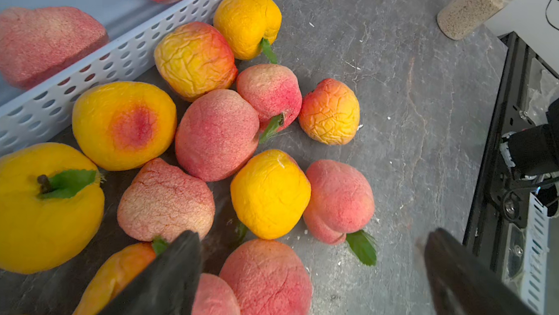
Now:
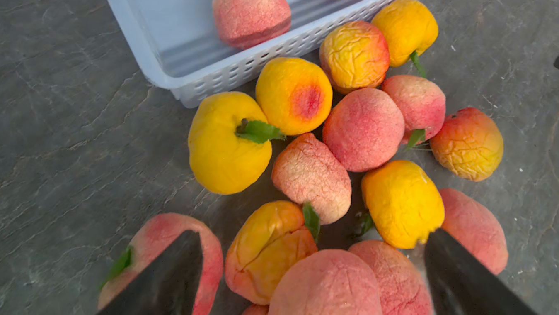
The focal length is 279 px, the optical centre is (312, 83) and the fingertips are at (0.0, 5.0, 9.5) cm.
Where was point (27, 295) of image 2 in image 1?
out of view
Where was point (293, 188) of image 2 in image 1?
[136, 228]
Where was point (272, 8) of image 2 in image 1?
[70, 32]
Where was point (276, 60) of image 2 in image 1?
[88, 92]
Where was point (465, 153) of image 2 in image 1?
[325, 123]
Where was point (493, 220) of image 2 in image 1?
[355, 177]
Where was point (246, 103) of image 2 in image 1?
[51, 154]
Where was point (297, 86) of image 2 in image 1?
[115, 115]
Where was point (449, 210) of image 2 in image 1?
[316, 183]
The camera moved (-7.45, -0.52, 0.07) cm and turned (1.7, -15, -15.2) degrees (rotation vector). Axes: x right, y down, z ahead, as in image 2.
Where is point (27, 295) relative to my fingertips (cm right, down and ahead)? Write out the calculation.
Match in image 1: out of view, so can't triangulate
Estimated depth ~ 19.3 cm
Right of the camera ~ -19.7 cm
Down from the camera ~ 13.7 cm
From the fingertips = (right, down, depth) - fingertips = (-19.7, 13.7, 19.3) - (0.0, 5.0, 9.5) = (-19.7, 8.7, 9.8) cm
If I closed now, would that point be between the fingertips? no
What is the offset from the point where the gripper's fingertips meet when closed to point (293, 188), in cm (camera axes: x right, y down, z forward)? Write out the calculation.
Match in image 1: (136, 228)
Lens distortion: small
Without the rotation = (136, 228) rotated by (-1.7, 15, 15.2) degrees = (196, 182)
Shift in x = 196 - 293 = -97 px
Pixels from centre = 196 - 312 = -116 px
Depth = (focal length * move right - pixels from centre * move ahead) / shift = (279 * (-7.45) - (-116) * 0.07) / (-97) = (-2078.55 - (-8.12)) / (-97) = -2070.43 / (-97) = 21.3 cm
Right of the camera ~ -1.4 cm
Down from the camera ~ 7.5 cm
From the fingertips = (right, down, depth) - fingertips = (-1.4, 7.5, 21.3) - (0.0, 5.0, 9.5) = (-1.4, 2.5, 11.8) cm
If I closed now, would that point be between the fingertips? no
